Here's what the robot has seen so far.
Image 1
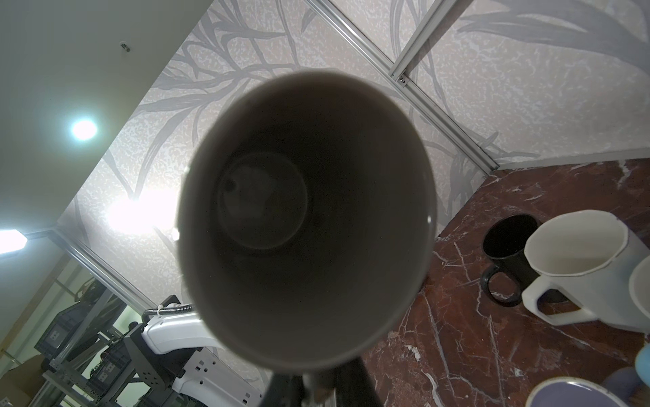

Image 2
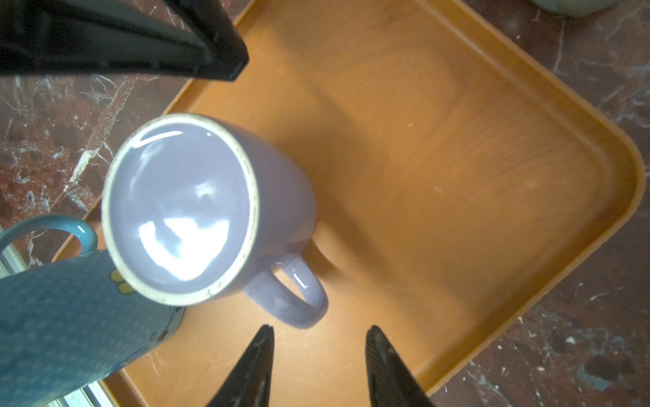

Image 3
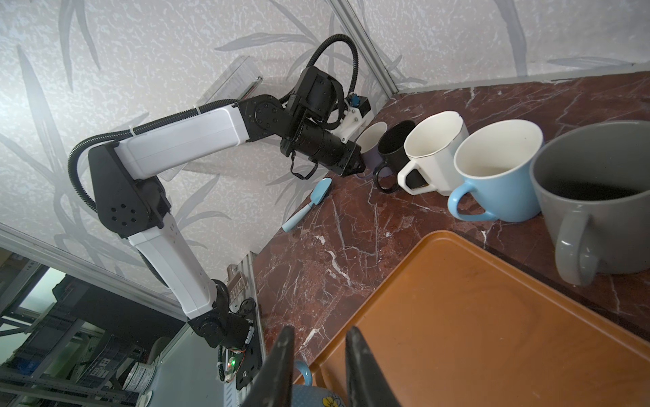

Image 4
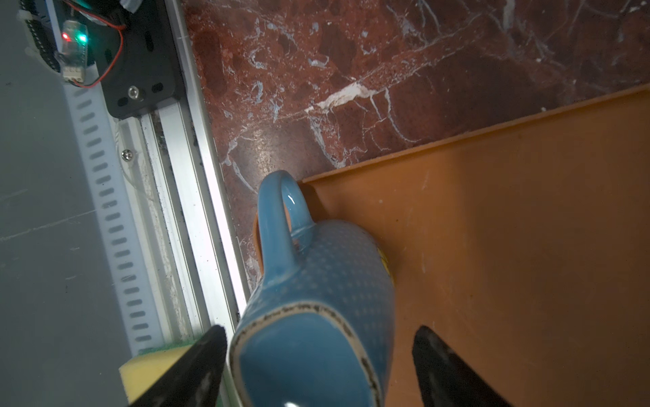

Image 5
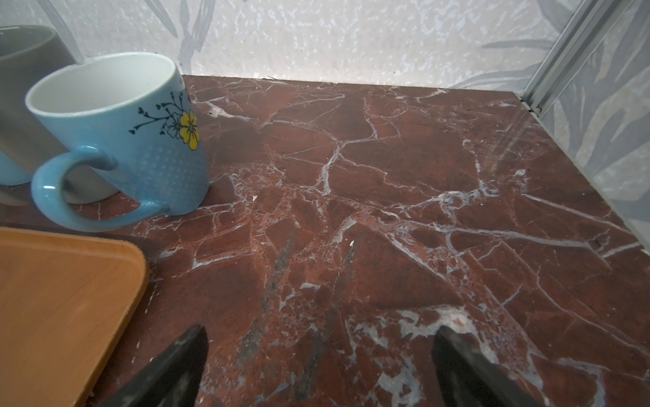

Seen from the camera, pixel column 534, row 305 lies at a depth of 6.5 inches.
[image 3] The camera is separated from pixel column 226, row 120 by 13.5 inches.
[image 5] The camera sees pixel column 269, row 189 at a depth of 9.1 inches.
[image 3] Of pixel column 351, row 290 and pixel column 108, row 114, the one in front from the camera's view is pixel column 351, row 290.
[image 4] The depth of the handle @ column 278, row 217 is 3.8 inches.
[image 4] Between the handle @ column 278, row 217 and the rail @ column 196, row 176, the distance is 5.5 inches.
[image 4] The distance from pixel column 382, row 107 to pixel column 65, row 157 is 11.4 inches.
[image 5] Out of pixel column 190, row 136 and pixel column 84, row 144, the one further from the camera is pixel column 190, row 136.
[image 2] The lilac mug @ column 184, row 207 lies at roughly 3.9 inches from the camera.
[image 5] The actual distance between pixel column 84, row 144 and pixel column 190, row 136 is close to 2.3 inches.
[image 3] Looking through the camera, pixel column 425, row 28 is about 21.3 inches away.
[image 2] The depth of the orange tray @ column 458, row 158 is 6.1 inches.
